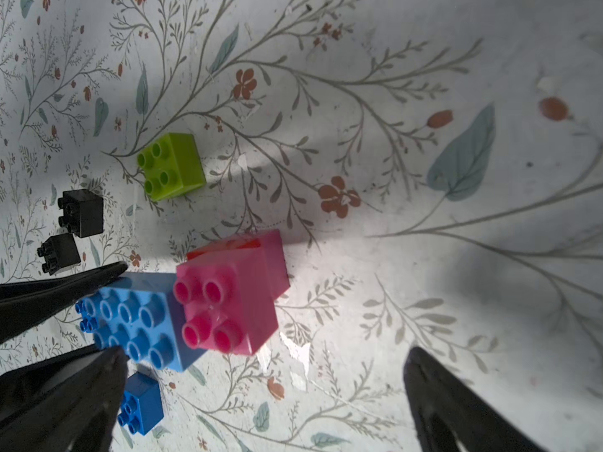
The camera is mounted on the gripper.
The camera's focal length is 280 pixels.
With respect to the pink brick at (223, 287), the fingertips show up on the right side of the frame.
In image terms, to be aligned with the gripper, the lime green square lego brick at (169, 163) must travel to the right.
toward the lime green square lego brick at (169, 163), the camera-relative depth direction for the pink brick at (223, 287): farther
